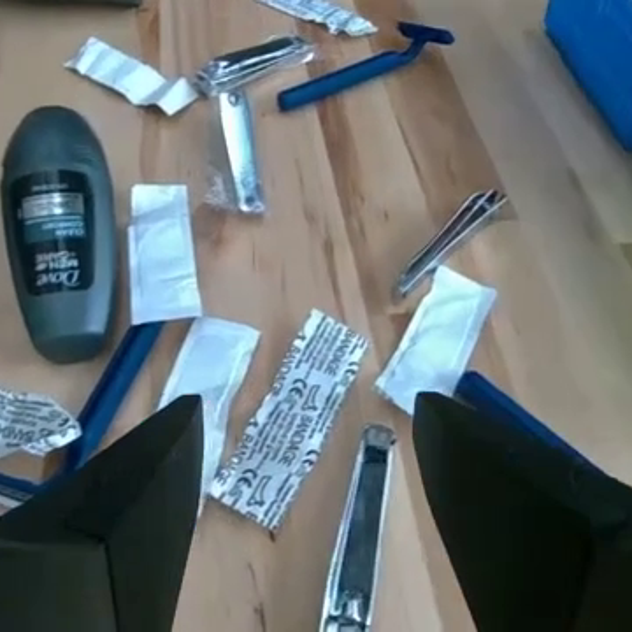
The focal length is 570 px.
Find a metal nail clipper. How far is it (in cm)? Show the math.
Position in the image: (351, 580)
Opposite edges: (339, 526), (381, 532)
Size in pixels = sqrt((381 - 339)^2 + (532 - 526)^2) = 42 px
True size: about 1.4 cm
Distance = focal length * true size / size in pixels = 570 * 1.4 / 42 = 19.0 cm
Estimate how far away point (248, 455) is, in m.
0.21
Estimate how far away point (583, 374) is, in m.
0.24
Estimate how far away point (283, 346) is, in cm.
23.8
